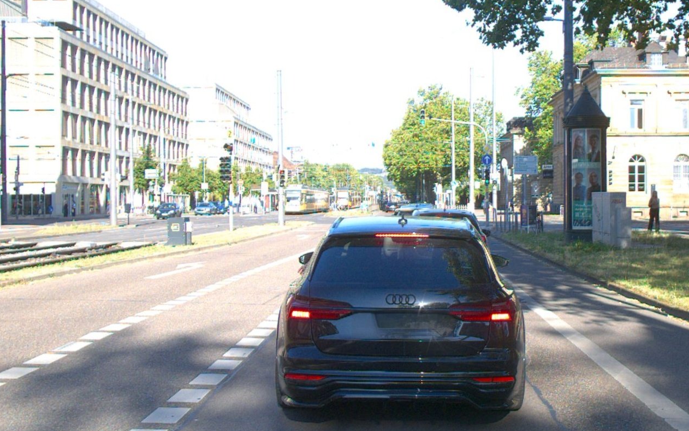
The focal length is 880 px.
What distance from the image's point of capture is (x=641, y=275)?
57.2ft

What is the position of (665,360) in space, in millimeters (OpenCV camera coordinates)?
(3266, 1405, 8757)

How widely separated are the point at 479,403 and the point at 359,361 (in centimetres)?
84

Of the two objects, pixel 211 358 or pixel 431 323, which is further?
pixel 211 358

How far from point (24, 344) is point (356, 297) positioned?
517 cm

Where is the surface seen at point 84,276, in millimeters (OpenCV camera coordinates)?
(-5174, 1159, 18115)

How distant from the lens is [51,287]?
633 inches

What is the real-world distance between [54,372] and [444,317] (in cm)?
410

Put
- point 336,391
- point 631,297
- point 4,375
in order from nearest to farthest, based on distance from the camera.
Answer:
point 336,391 < point 4,375 < point 631,297

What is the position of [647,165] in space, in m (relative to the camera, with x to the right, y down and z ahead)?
(22.25, -3.52, 63.29)

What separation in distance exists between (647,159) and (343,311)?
6163cm

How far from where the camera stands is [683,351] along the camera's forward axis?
941cm

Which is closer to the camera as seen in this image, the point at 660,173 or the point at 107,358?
the point at 107,358

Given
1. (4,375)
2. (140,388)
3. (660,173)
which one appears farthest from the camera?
(660,173)

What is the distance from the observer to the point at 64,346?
9.64 m

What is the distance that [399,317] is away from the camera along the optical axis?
5915mm

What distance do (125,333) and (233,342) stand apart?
4.57 feet

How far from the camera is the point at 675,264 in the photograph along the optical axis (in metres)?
19.1

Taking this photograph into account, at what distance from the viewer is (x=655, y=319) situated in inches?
471

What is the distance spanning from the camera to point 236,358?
901cm

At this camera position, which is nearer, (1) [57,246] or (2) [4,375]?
(2) [4,375]

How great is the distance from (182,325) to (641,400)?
20.5ft

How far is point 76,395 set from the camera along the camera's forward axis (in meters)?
7.34
